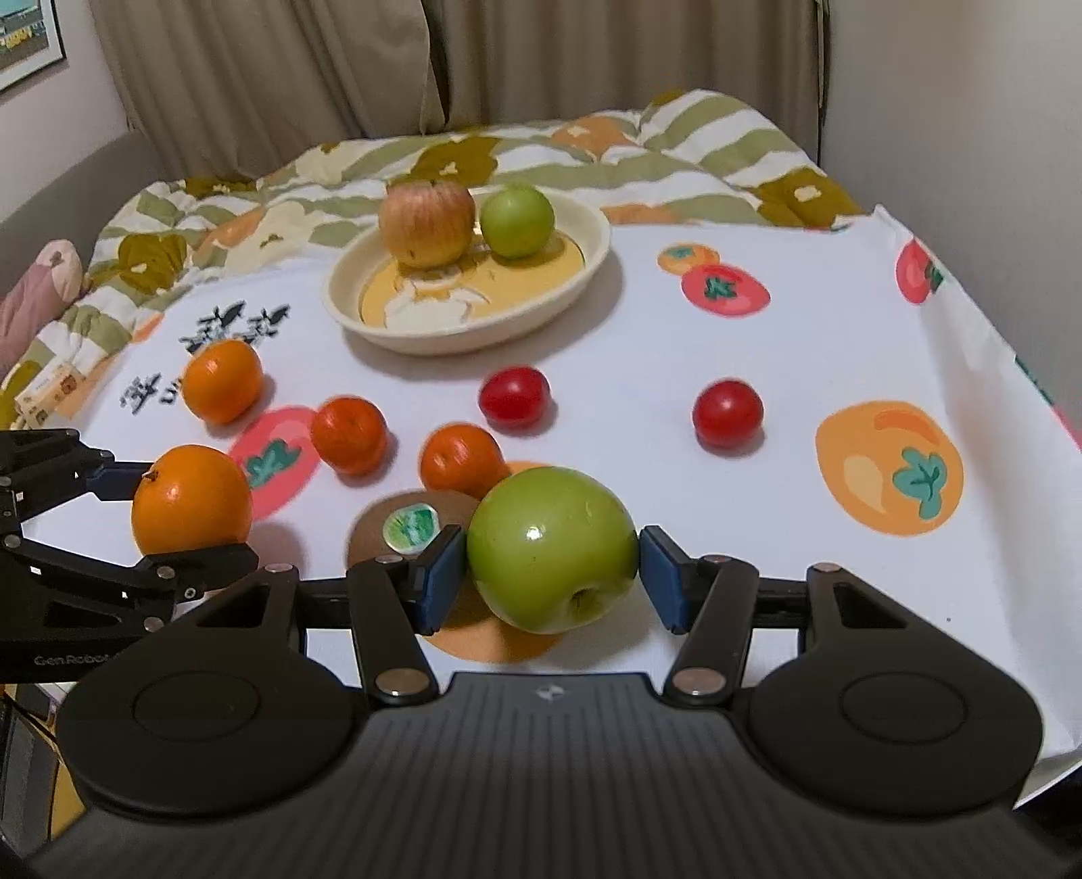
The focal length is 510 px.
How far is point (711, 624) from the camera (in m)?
0.072
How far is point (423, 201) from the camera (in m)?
0.312
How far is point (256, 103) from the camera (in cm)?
112.2
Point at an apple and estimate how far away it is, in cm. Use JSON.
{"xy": [552, 558], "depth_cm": 12.0}
